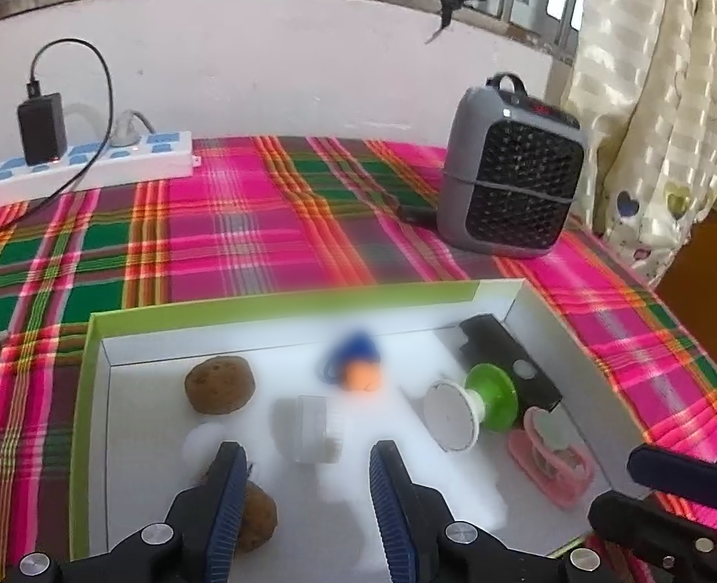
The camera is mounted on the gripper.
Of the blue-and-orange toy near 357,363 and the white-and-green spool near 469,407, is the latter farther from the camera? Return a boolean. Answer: False
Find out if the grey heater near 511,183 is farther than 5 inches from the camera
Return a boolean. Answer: True
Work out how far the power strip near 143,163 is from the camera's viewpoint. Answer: 13.1 inches.
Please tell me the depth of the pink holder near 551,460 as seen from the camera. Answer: 6.3 inches.
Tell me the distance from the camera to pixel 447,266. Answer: 12.1 inches.
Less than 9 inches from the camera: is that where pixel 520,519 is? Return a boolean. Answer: True
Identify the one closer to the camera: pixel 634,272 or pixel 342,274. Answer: Pixel 342,274.
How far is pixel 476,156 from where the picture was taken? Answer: 10.9 inches.
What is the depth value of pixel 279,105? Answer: 20.0 inches.
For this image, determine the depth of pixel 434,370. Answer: 8.5 inches.
